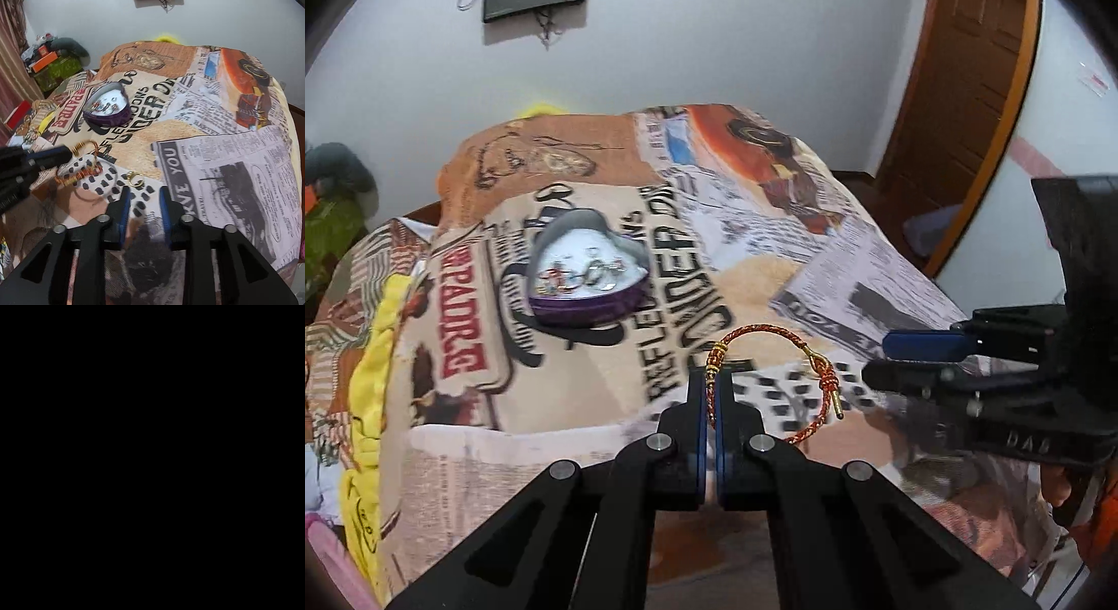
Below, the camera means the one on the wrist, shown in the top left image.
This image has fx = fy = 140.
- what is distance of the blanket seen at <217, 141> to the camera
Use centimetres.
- ~22.1cm
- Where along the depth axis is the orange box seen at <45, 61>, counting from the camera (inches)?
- ~36.6in
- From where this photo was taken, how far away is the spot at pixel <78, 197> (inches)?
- ~5.9in
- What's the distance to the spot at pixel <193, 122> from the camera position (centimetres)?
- ~22.7cm
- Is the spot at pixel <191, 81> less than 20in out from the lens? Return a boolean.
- true
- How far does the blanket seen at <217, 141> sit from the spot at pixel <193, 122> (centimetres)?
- ~5.0cm
